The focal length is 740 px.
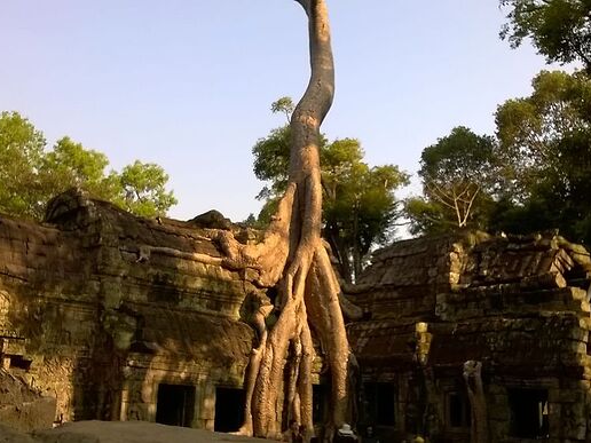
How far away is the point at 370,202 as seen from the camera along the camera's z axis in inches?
1607

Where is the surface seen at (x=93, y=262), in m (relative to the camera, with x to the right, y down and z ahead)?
(-4.11, 0.84, 15.22)

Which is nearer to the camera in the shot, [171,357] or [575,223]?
[171,357]

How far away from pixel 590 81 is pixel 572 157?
2618 mm

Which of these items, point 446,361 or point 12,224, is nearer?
point 12,224

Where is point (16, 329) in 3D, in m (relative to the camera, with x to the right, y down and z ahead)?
(-5.03, 1.94, 13.55)

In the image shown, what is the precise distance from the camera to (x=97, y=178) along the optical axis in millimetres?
34061

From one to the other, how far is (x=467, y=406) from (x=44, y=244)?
10.6 m

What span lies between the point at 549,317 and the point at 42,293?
11.3 metres

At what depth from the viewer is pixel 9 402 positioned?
6.09 meters

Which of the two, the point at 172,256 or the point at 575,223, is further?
the point at 575,223

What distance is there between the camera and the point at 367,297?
72.9 feet

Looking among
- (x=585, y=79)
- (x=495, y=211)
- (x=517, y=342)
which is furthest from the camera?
(x=495, y=211)

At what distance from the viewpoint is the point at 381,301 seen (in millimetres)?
21822

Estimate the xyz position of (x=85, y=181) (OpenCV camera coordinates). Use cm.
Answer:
(-935, -178, 3332)

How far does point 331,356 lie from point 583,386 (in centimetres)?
751

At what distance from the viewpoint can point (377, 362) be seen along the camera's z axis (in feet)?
65.6

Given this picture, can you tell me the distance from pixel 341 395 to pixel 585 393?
746cm

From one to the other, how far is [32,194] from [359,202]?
17683 mm

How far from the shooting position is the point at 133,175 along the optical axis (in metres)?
35.8

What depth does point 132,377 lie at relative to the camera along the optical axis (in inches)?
550

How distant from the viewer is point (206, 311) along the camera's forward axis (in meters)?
16.6

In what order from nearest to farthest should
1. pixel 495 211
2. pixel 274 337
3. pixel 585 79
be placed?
1. pixel 274 337
2. pixel 585 79
3. pixel 495 211
